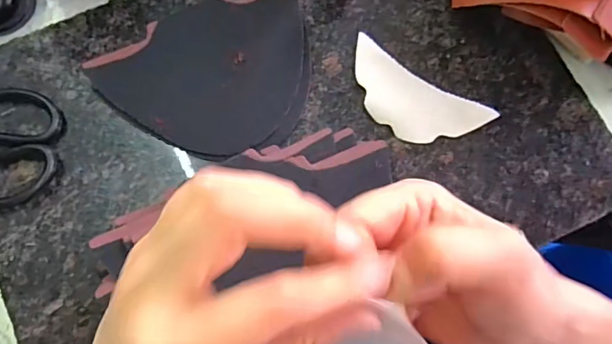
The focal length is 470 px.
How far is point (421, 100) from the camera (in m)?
0.397
